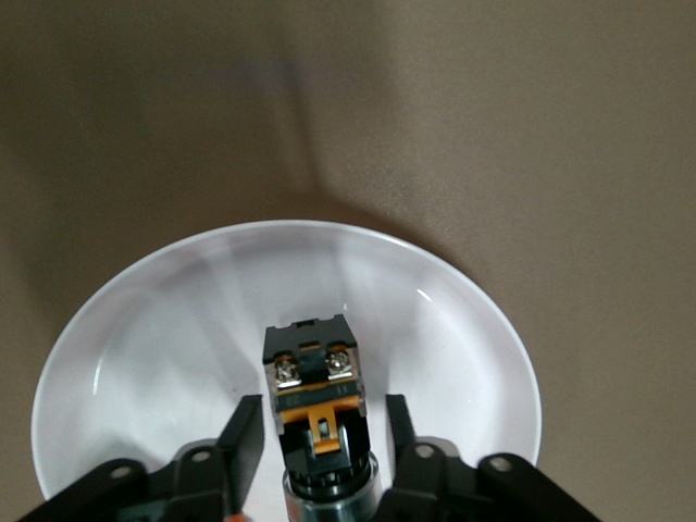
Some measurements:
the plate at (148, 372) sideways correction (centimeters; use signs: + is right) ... -6.5
